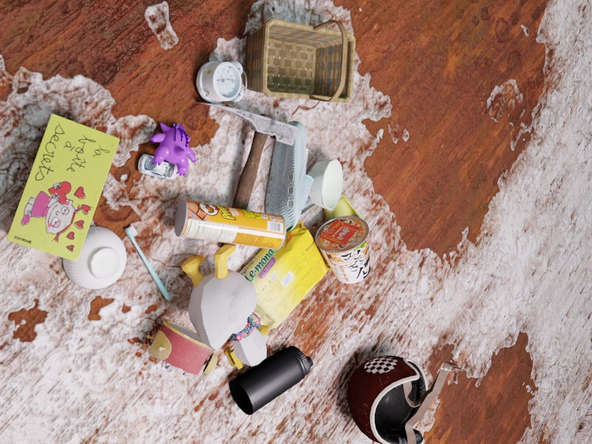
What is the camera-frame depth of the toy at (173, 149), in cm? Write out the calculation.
Opposite edges: (179, 124), (179, 175)
Actual size parallel to the image plane ≈ 9.8 cm
Size in the image = 175 - 124 = 51 px
Focal length ≈ 570 px
Depth = focal length * actual size / size in the image = 570 * 9.8 / 51 = 109.5 cm
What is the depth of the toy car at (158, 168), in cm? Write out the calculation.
Opposite edges: (137, 165), (178, 175)
Actual size parallel to the image plane ≈ 8.2 cm
Size in the image = sqrt((178 - 137)^2 + (175 - 165)^2) = 42 px
Depth = focal length * actual size / size in the image = 570 * 8.2 / 42 = 111.3 cm
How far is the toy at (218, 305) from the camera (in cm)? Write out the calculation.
Opposite edges: (225, 244), (248, 366)
Actual size parallel to the image plane ≈ 25.0 cm
Size in the image = sqrt((248 - 225)^2 + (366 - 244)^2) = 124 px
Depth = focal length * actual size / size in the image = 570 * 25.0 / 124 = 114.9 cm
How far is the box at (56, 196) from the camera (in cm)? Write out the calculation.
Opposite edges: (86, 126), (41, 251)
Actual size parallel to the image plane ≈ 22.4 cm
Size in the image = sqrt((86 - 41)^2 + (251 - 126)^2) = 133 px
Depth = focal length * actual size / size in the image = 570 * 22.4 / 133 = 96.0 cm
